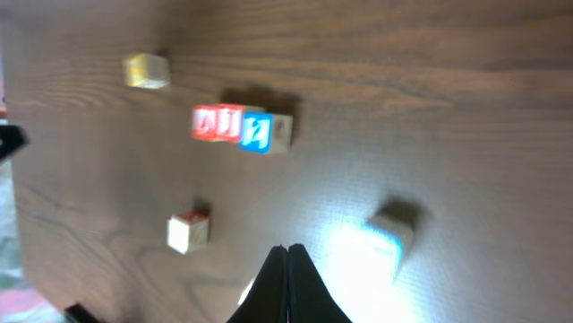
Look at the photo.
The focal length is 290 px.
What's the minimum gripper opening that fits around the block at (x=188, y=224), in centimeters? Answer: 4.3 cm.
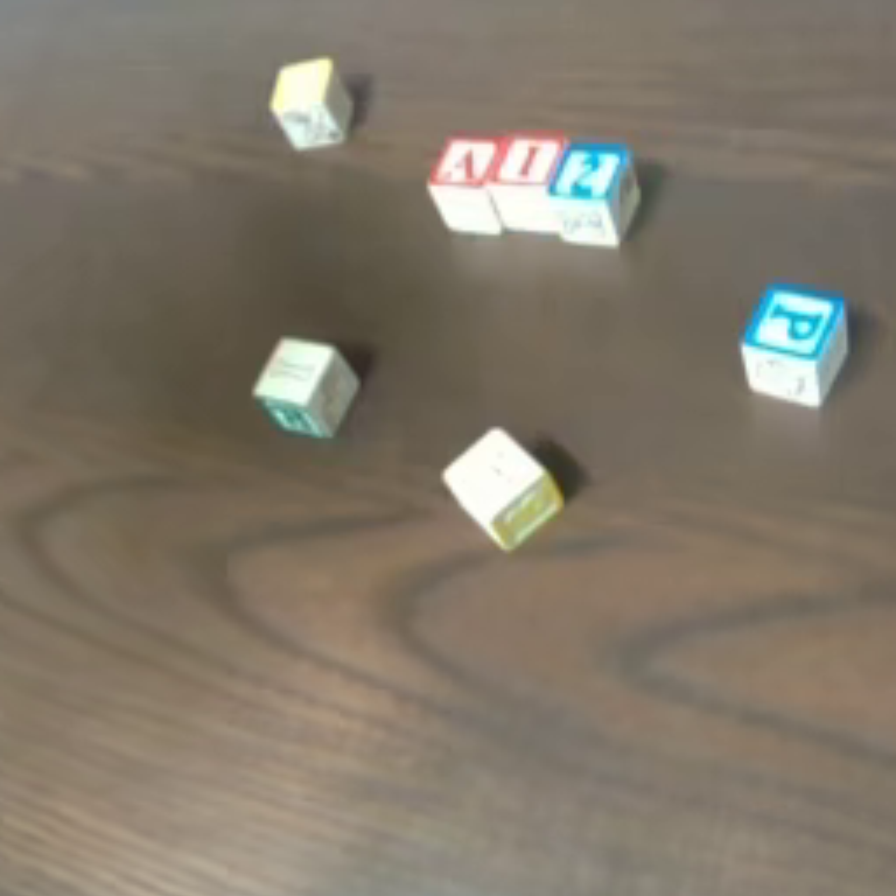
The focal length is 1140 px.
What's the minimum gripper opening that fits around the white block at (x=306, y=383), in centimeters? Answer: 4.0 cm.
